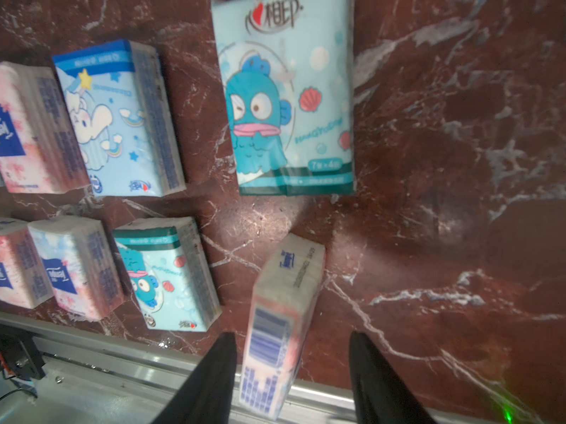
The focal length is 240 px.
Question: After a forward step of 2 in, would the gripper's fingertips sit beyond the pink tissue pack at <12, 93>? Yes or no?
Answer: No.

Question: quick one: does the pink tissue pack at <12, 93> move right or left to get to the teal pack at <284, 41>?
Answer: right

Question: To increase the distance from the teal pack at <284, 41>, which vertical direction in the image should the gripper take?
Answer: down

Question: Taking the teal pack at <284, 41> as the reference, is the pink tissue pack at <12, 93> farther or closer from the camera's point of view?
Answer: farther

